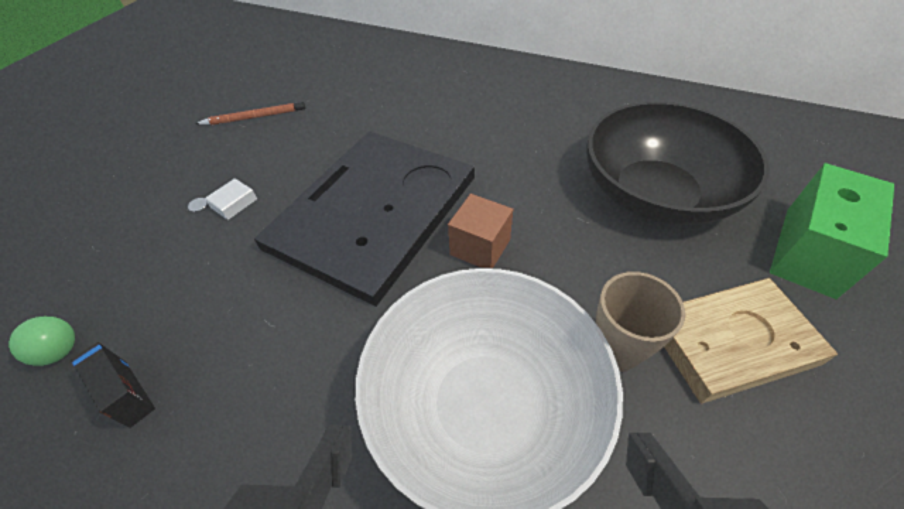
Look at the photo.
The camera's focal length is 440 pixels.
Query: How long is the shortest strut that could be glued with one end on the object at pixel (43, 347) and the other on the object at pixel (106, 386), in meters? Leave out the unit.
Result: 0.035
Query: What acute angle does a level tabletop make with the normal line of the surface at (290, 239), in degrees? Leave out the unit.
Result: 90
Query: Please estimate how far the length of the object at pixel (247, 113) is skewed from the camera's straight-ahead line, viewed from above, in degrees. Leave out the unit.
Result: 79
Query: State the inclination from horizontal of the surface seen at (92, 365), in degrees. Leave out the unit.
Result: 0
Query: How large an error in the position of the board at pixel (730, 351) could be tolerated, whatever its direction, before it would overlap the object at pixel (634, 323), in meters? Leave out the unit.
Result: 0.019
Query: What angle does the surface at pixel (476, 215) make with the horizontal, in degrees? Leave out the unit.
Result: 0
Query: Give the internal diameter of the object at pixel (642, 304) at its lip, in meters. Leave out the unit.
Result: 0.050
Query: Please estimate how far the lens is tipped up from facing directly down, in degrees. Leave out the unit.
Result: 38
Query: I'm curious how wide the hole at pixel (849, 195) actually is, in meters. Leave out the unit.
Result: 0.017
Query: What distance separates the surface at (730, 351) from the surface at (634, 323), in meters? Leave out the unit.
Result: 0.071
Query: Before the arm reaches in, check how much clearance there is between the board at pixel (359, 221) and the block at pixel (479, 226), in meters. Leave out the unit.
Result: 0.029
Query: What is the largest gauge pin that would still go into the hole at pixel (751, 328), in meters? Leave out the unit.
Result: 0.033
